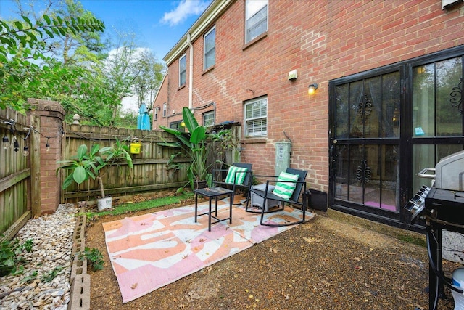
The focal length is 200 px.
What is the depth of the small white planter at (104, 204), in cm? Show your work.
Edges: (96, 203), (112, 203)
Physical size: about 30.9 cm
Size in the image = 112 - 96 = 16 px
Depth = focal length * physical size / size in the image = 200 * 30.9 / 16 = 386.2 cm
